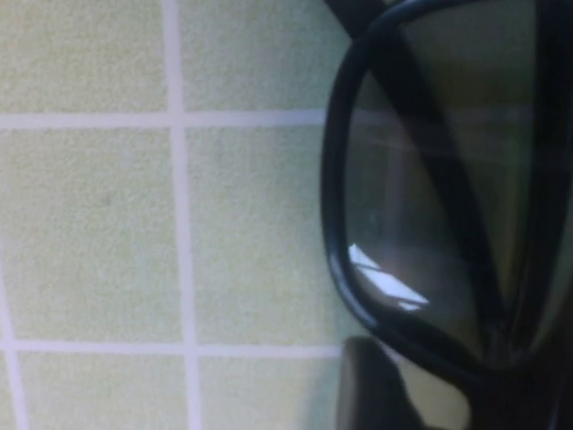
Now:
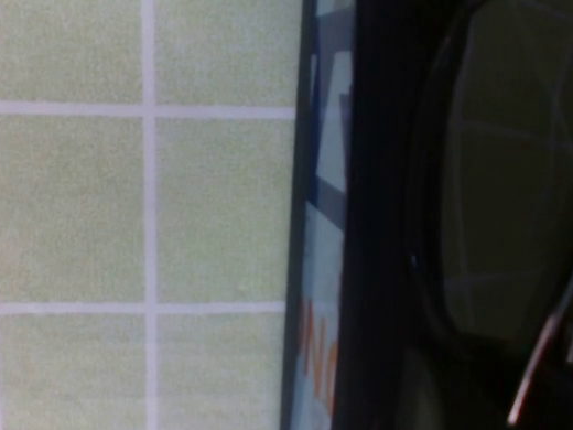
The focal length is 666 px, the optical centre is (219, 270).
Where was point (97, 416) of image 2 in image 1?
out of view
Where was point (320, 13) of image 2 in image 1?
out of view
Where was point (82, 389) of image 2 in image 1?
out of view
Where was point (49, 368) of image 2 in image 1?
out of view
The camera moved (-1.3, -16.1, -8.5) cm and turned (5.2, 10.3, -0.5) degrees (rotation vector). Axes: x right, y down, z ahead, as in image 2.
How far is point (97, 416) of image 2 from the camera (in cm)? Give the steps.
In image 1: out of view, so can't triangulate
Depth ≈ 17.0 cm
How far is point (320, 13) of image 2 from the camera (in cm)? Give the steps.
In image 1: out of view, so can't triangulate
Depth ≈ 13.6 cm
